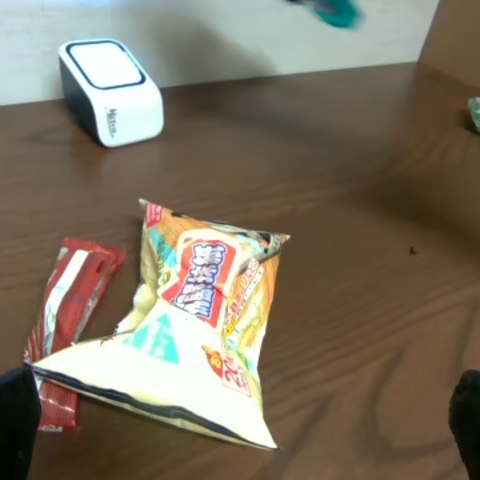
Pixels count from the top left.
In the left-right direction, the packet at x=172, y=368 is displaced from the claw by 3.6 centimetres left.
Only counting the approach direction, the packet at x=172, y=368 is forward of the fingertip plane by 10.7 centimetres.
